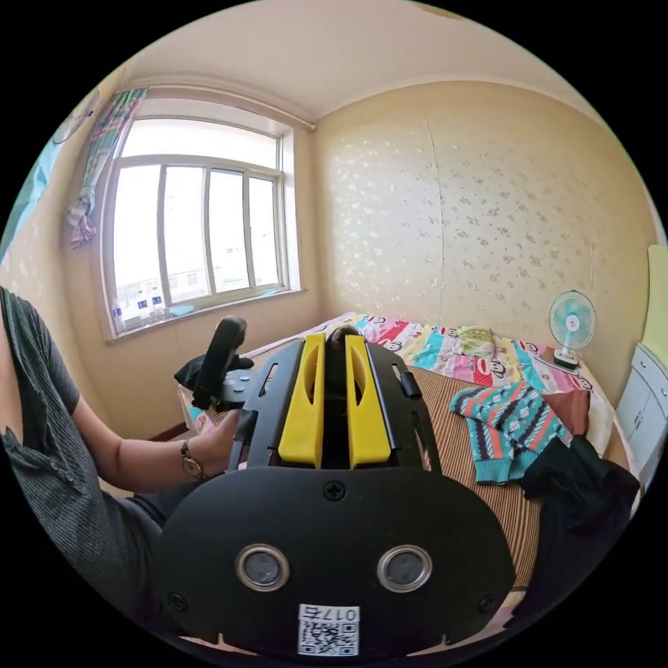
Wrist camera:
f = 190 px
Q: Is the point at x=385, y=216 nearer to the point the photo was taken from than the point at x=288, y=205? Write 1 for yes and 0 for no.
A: 1
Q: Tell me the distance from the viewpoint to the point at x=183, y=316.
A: 1.45 meters.
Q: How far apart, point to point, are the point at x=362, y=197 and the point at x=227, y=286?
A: 1.85 meters.
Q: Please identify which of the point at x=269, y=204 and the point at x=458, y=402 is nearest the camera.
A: The point at x=458, y=402.
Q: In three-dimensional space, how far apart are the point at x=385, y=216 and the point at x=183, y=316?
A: 2.26 meters.
